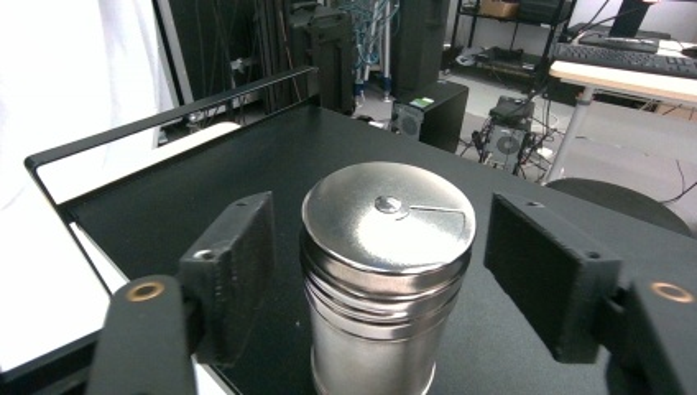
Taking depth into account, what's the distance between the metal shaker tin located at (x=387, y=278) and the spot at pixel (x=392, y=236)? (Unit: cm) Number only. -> 1.0
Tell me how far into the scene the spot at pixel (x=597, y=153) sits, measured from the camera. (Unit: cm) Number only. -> 192.2
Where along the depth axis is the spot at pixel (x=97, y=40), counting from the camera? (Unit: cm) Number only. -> 134.3
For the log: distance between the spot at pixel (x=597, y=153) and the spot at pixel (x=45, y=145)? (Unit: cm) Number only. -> 257.9
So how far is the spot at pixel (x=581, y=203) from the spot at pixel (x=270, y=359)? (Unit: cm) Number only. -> 19.6
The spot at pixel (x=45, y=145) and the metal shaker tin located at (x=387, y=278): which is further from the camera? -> spot at pixel (x=45, y=145)
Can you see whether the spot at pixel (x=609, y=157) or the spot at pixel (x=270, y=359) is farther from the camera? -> spot at pixel (x=609, y=157)
